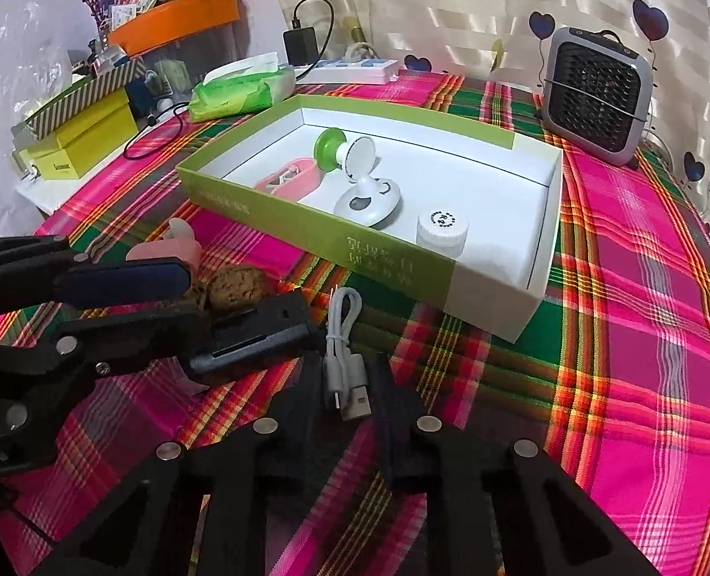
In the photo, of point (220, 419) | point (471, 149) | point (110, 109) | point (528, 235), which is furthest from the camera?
point (110, 109)

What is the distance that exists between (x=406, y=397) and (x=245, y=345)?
6.6 cm

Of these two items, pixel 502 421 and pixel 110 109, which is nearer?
pixel 502 421

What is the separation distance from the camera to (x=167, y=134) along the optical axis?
0.346 m

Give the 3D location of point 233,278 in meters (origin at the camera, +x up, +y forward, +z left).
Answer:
(0.004, 0.138, 0.055)

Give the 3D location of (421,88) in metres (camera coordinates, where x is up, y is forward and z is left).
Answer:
(0.271, 0.364, -0.093)

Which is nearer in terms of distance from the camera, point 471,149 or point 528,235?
point 528,235

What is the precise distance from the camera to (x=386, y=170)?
8.71 inches

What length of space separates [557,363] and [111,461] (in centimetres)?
21.5

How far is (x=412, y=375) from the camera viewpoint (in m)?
0.127

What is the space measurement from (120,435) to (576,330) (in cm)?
23.0

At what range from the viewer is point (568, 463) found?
9.3 cm

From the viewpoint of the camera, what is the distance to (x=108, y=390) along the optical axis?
0.412 feet

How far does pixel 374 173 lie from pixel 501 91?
0.325 metres

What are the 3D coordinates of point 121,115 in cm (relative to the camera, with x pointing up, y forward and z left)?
(28.6, 36.0, 38.1)

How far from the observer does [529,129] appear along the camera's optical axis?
10.94 inches

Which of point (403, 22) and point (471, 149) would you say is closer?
point (471, 149)

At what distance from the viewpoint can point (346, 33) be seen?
16.02 inches

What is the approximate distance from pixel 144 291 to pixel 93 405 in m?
0.086

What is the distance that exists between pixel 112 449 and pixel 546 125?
17.73 inches

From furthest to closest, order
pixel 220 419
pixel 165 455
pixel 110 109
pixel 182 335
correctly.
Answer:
pixel 110 109
pixel 220 419
pixel 182 335
pixel 165 455

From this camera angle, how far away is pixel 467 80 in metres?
0.395

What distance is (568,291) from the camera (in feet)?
0.474
